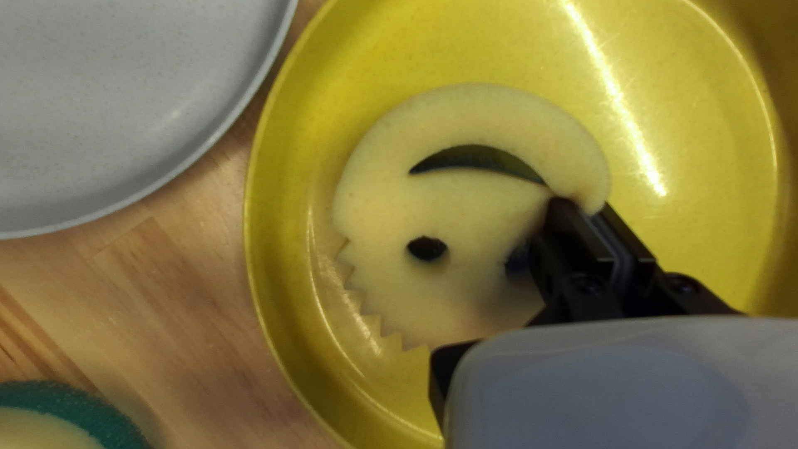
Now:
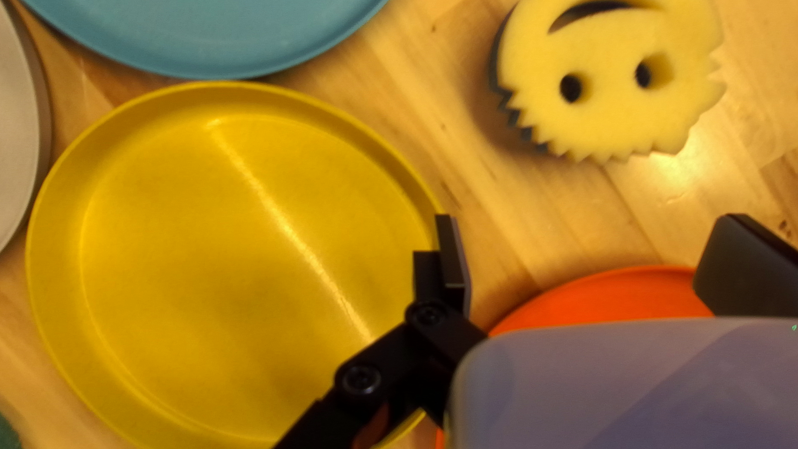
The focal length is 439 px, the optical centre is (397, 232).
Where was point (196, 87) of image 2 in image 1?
out of view
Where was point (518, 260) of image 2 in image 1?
out of view
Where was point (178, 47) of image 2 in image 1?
out of view
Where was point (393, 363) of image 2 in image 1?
on the gripper
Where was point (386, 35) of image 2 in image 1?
out of view
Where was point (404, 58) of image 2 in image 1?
out of view
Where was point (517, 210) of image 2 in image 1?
out of view
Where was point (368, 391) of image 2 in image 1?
on the gripper
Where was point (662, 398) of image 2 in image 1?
on the gripper
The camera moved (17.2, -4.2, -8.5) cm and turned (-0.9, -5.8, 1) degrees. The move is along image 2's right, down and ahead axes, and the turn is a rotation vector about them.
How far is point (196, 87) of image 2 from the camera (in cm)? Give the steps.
Match in image 1: out of view, so can't triangulate
Depth by eye ≈ 22.4 cm
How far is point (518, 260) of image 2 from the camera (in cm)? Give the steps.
Match in image 1: out of view, so can't triangulate
Depth by eye ≈ 26.9 cm
